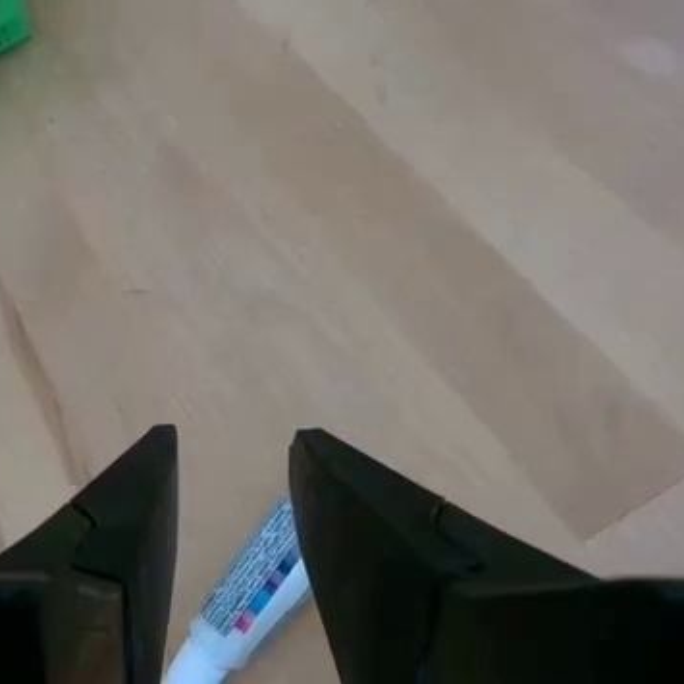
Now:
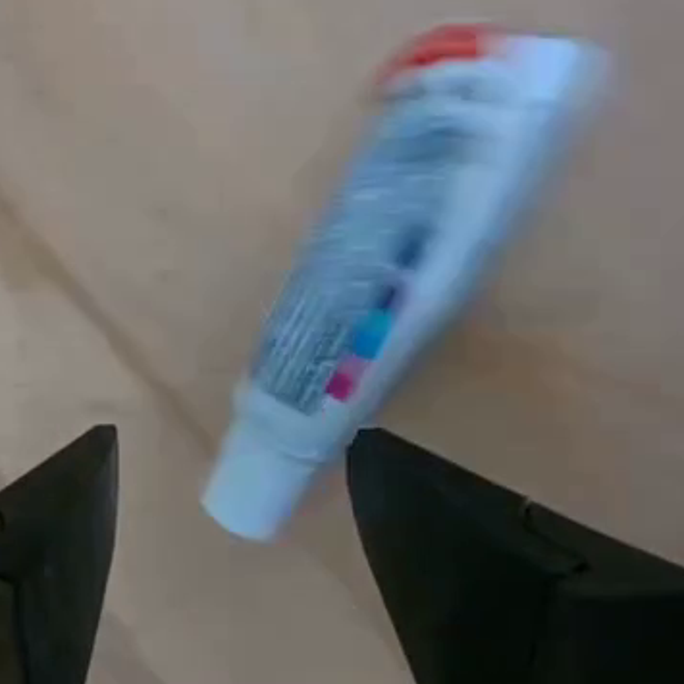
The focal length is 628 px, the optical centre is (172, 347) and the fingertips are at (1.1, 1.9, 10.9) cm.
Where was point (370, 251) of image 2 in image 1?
[265, 560]
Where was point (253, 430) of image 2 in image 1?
[194, 643]
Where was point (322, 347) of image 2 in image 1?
[235, 603]
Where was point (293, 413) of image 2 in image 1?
[217, 634]
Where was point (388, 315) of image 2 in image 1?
[267, 593]
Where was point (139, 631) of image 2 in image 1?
out of view
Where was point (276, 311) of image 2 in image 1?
[218, 583]
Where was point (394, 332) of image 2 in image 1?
[268, 603]
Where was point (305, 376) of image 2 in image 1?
[224, 617]
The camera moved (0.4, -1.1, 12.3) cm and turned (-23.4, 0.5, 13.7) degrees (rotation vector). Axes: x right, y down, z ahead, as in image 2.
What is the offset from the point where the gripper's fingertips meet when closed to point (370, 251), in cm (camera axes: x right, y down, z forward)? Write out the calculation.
In image 1: (265, 560)
Lens distortion: small
Without the rotation = (265, 560) rotated by (23.4, -0.5, -13.7) degrees = (271, 272)
Disparity in x = 271 − 370 = -99 px
Pixels from centre = 271 − 172 = 99 px
Depth = (focal length × move right − pixels from centre × move ahead) / disparity = (628 × 0.4 − 99 × 12.3) / (-99) = (251.2 − 1217.7) / (-99) = -966.5 / (-99) = 9.8 cm
Right of the camera = (x − centre x) × depth / focal length = (370 − 172) × 9.8 / 628 = 3.1 cm
Down from the camera = (y − centre y) × depth / focal length = (251 − 347) × 9.8 / 628 = -1.5 cm
From the fingertips = (right, down, depth) − fingertips = (3.1, -1.5, 9.8) − (1.1, 1.9, 10.9) = (2.0, -3.4, -1.1) cm
Between the fingers? no
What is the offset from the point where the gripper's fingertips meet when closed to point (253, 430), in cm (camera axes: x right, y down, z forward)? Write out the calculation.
In image 1: (194, 643)
Lens distortion: small
Without the rotation = (194, 643) rotated by (23.4, -0.5, -13.7) degrees = (221, 358)
Disparity in y = 358 − 430 = -72 px
Pixels from centre = 358 − 347 = 11 px
Depth = (focal length × move down − pixels from centre × move ahead) / disparity = (628 × (-1.1) − 11 × 12.3) / (-72) = (-690.8 − 135.3) / (-72) = -826.1 / (-72) = 11.5 cm
Right of the camera = (x − centre x) × depth / focal length = (253 − 172) × 11.5 / 628 = 1.5 cm
Down from the camera = (y − centre y) × depth / focal length = (430 − 347) × 11.5 / 628 = 1.5 cm
From the fingertips = (right, down, depth) − fingertips = (1.5, 1.5, 11.5) − (1.1, 1.9, 10.9) = (0.4, -0.4, 0.6) cm
Between the fingers? maybe
